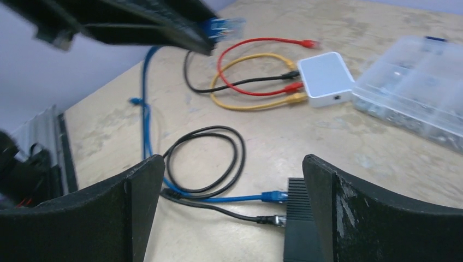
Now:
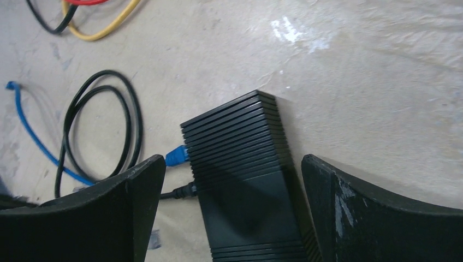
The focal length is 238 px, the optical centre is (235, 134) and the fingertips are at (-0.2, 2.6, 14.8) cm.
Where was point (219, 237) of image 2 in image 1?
[293, 251]
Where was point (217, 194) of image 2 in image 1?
[303, 227]
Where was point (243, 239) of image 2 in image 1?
[314, 257]
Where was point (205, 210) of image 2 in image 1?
[289, 235]
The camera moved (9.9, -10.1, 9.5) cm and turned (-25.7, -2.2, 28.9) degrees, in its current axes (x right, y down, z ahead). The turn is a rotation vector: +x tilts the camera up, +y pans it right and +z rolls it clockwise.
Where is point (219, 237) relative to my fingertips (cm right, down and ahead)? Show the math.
In image 1: (293, 251)
Lens distortion: small
Without the rotation = (293, 251) rotated by (25.7, 2.2, -28.9) degrees = (318, 100)
Shift in y = 100 - 237 = -137 px
Pixels from centre = 100 - 134 = -34 px
Depth = (focal length · move down - pixels from centre · move ahead) / shift = (238 · (-10.1) - (-34) · 9.5) / (-137) = (-2403.8 - (-323)) / (-137) = -2080.8 / (-137) = 15.2 cm
Right of the camera = (x - centre x) · depth / focal length = (219 - 235) · 15.2 / 238 = -1.0 cm
Down from the camera = (y - centre y) · depth / focal length = (237 - 134) · 15.2 / 238 = 6.6 cm
From the fingertips = (right, down, depth) - fingertips = (-1.0, 6.6, 15.2) - (-0.2, 2.6, 14.8) = (-0.8, 4.0, 0.4) cm
Between the fingers? no
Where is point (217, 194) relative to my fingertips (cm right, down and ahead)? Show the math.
In image 1: (303, 227)
Lens distortion: small
Without the rotation = (303, 227) rotated by (25.7, 2.2, -28.9) degrees = (320, 76)
Shift in y = 76 - 194 = -118 px
Pixels from centre = 76 - 134 = -58 px
Depth = (focal length · move down - pixels from centre · move ahead) / shift = (238 · (-10.1) - (-58) · 9.5) / (-118) = (-2403.8 - (-551)) / (-118) = -1852.8 / (-118) = 15.7 cm
Right of the camera = (x - centre x) · depth / focal length = (217 - 235) · 15.7 / 238 = -1.2 cm
Down from the camera = (y - centre y) · depth / focal length = (194 - 134) · 15.7 / 238 = 4.0 cm
From the fingertips = (right, down, depth) - fingertips = (-1.2, 4.0, 15.7) - (-0.2, 2.6, 14.8) = (-1.0, 1.4, 0.9) cm
Between the fingers? maybe
